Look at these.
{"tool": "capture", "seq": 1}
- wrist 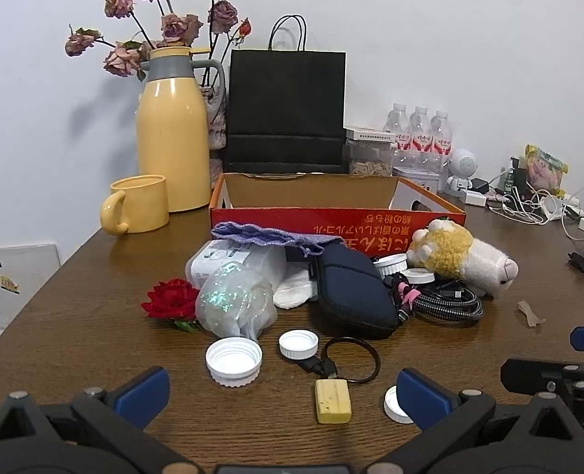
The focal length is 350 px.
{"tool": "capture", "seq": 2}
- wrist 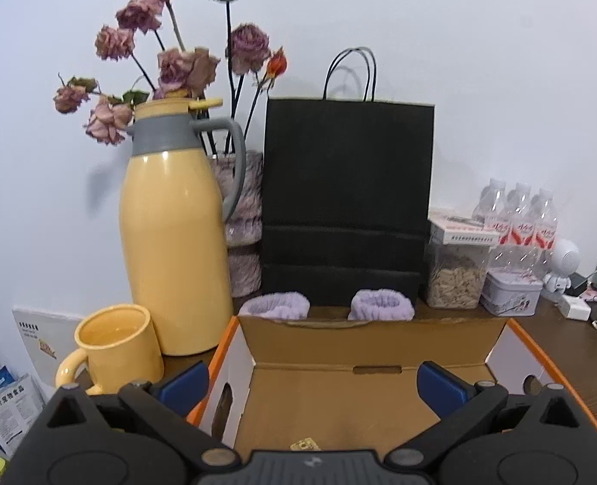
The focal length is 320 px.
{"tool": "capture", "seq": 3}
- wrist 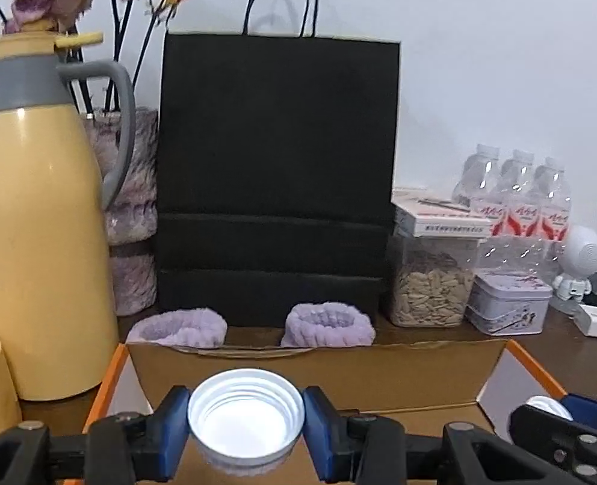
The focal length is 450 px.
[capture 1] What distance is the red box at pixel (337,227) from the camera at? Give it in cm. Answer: 40.9
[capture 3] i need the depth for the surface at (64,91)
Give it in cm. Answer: 31.8
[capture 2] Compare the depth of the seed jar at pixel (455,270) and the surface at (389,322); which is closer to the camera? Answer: surface at (389,322)
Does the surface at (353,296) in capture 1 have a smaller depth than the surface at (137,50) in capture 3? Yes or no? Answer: yes
